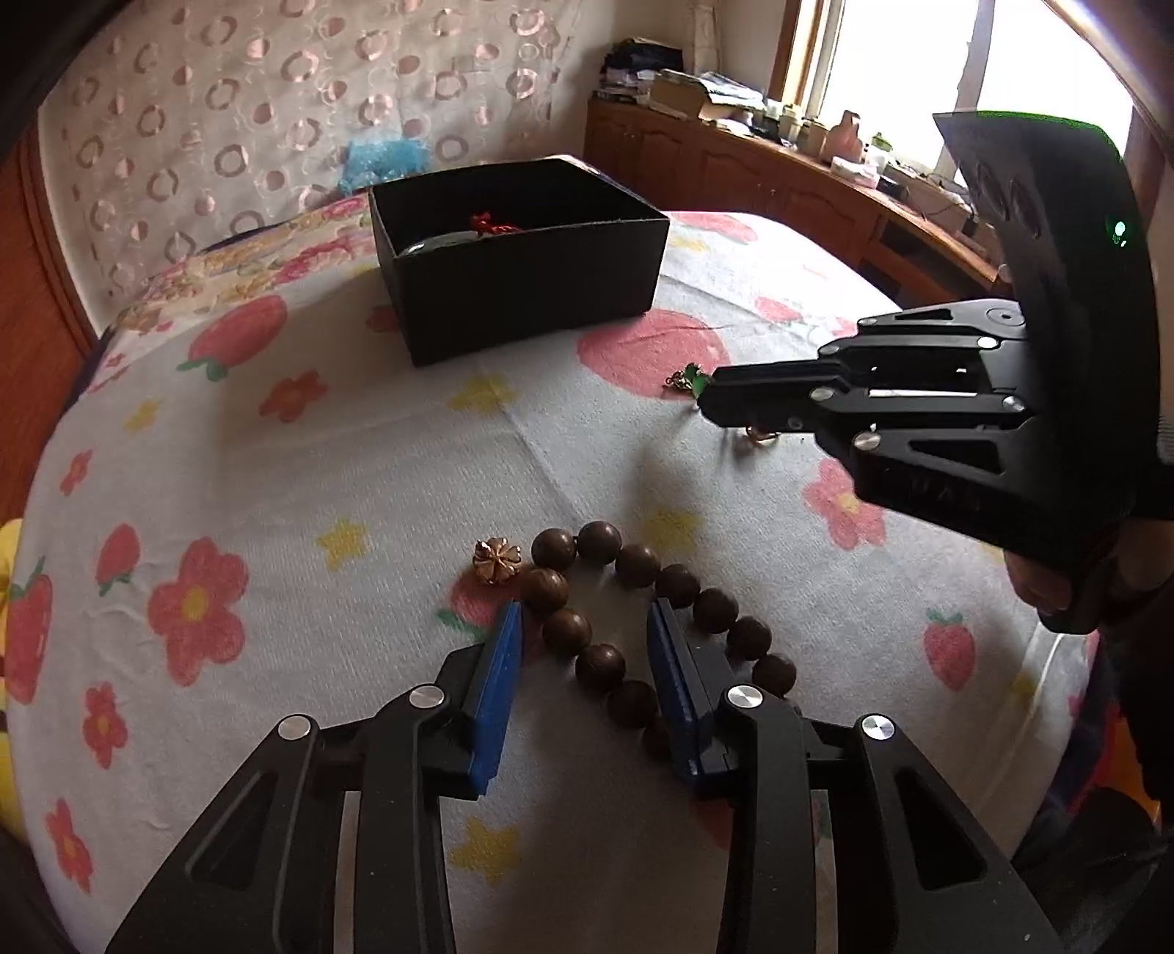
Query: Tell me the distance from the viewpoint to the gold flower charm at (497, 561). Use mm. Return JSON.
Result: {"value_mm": 134}
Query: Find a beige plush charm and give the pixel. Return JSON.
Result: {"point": null}
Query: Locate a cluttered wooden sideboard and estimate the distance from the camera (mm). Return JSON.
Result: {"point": [771, 169], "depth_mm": 1064}
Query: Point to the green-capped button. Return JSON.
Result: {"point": null}
